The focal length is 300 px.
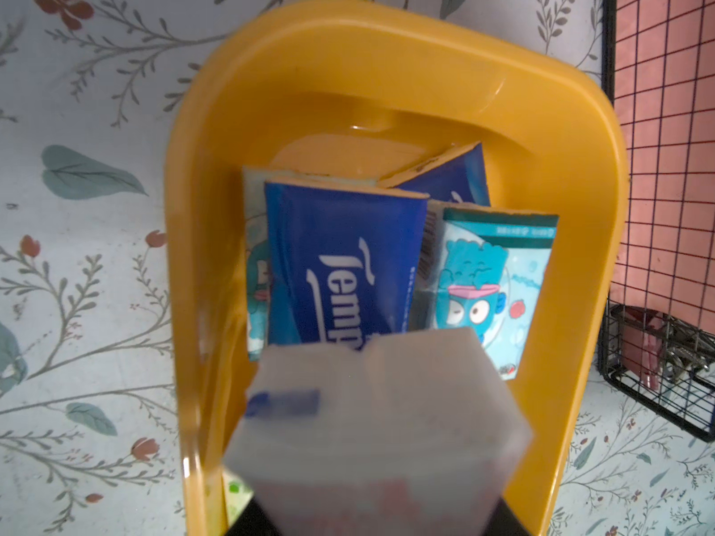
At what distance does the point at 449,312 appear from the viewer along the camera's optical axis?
0.363 ft

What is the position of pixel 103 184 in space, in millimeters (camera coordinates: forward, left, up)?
(123, 100, 31)

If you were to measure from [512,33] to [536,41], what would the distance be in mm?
17

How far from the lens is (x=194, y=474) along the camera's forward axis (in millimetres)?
89

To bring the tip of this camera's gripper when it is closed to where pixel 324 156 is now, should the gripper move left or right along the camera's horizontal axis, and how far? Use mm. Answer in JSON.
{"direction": "left", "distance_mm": 19}

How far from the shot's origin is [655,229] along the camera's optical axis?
0.173 meters

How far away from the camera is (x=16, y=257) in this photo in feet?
0.396

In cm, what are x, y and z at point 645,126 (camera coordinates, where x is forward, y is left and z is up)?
(16.5, -16.5, 7.6)

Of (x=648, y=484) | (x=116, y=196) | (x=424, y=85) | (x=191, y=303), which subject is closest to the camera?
(x=191, y=303)

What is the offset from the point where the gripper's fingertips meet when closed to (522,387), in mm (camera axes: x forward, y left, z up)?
(60, -83, -9)

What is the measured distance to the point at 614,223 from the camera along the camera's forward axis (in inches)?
4.52

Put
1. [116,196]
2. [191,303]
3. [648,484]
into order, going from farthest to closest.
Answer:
[648,484]
[116,196]
[191,303]

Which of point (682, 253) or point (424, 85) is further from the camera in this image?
point (682, 253)

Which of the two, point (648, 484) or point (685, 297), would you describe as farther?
point (648, 484)

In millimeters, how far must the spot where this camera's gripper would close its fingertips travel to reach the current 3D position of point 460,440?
52

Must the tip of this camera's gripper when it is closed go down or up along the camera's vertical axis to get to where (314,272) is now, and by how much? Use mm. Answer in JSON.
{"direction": "up", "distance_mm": 49}

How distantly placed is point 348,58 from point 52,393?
0.570 feet

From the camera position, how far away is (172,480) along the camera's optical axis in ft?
0.519

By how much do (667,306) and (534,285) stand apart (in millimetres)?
137

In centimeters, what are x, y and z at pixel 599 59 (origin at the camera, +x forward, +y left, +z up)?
(17.4, -14.6, 11.8)

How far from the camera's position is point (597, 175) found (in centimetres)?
11.7

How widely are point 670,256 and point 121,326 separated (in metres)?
0.292

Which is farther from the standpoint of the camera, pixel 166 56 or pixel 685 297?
pixel 685 297

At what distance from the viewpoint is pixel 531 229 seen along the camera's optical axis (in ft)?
0.366

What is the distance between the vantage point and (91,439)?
143 millimetres

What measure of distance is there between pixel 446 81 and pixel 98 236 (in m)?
0.145

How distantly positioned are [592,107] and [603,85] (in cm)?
11.1
